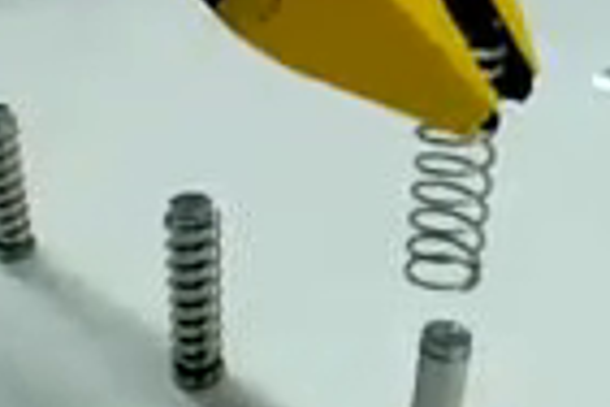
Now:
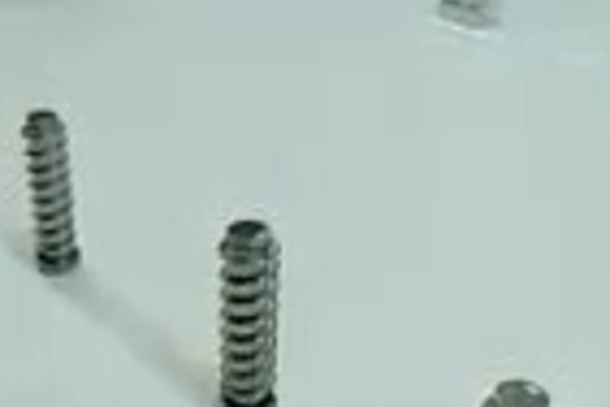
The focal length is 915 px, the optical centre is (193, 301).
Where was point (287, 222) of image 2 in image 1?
[235, 206]
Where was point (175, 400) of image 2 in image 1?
[130, 372]
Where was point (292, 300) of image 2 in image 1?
[240, 277]
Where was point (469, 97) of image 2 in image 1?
hidden
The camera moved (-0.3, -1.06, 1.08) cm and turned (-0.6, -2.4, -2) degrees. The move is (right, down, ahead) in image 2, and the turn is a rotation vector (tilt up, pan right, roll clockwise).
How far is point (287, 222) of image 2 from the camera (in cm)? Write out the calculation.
Same point in image 1: (235, 206)
Lens distortion: small
Without the rotation = (235, 206) rotated by (0.6, 2.4, 2) degrees = (277, 198)
Disparity in y = 198 - 222 = -24 px
Pixels from centre = 198 - 301 = -103 px
Depth = (focal length · move down - pixels from centre · move ahead) / disparity = (915 · (-1.06) - (-103) · 1.08) / (-24) = (-969.9 - (-111.24)) / (-24) = -858.66 / (-24) = 35.8 cm
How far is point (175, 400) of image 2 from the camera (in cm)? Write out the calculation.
Same point in image 1: (130, 372)
Lens distortion: small
Without the rotation = (130, 372) rotated by (0.6, 2.4, 2) degrees = (166, 361)
Disparity in y = 361 - 400 = -39 px
Pixels from centre = 361 - 301 = 60 px
Depth = (focal length · move down - pixels from centre · move ahead) / disparity = (915 · (-1.06) - 60 · 1.08) / (-39) = (-969.9 - 64.8) / (-39) = -1034.7 / (-39) = 26.5 cm
